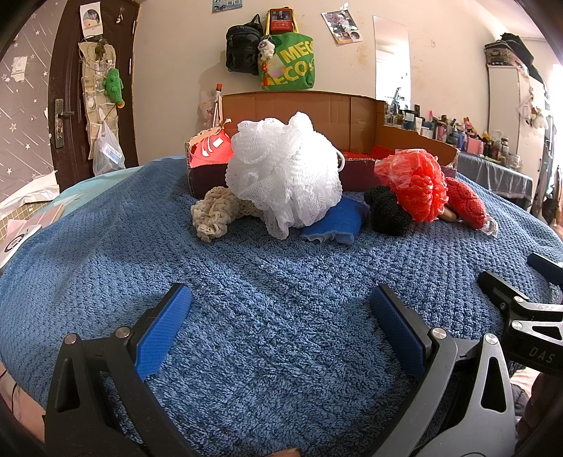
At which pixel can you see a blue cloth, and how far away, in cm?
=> (334, 225), 15.5 cm
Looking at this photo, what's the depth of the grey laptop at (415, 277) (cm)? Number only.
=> Not in view.
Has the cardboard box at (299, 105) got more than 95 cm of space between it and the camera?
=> No.
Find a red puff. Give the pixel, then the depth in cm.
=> (415, 183), 14.4 cm
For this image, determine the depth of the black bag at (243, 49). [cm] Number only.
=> 89.7
